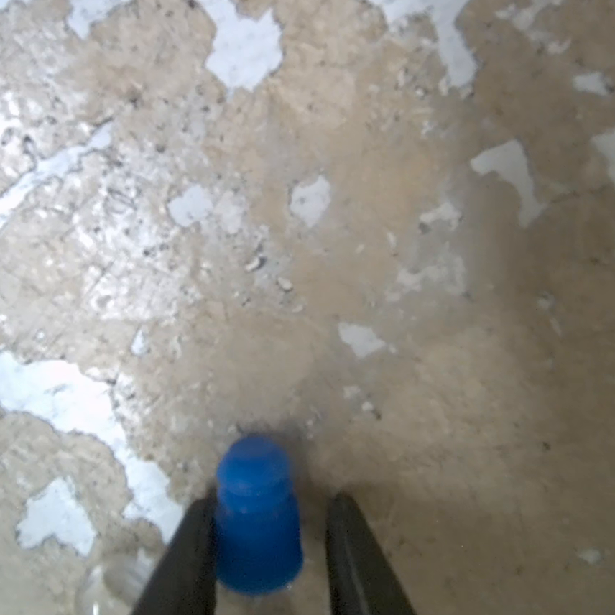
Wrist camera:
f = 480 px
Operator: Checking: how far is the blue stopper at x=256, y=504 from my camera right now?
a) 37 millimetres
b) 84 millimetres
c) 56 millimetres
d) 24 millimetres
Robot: b)
